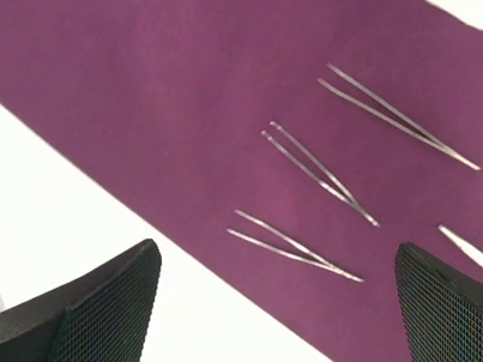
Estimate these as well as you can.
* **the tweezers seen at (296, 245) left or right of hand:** Right.
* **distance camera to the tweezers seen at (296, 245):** 33 cm.
